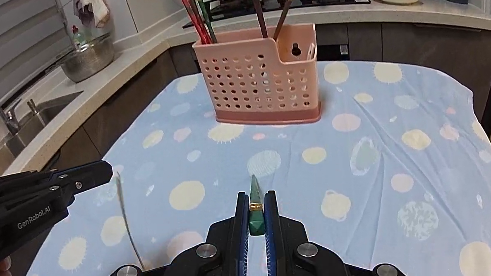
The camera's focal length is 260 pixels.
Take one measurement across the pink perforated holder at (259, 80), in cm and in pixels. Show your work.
True span ≈ 16.0 cm
Edges: (253, 28), (259, 124)
Span in pixels = √((259 - 253)² + (124 - 28)²) = 96 px
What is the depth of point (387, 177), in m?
0.288
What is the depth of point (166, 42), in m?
0.923
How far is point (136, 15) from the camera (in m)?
0.918
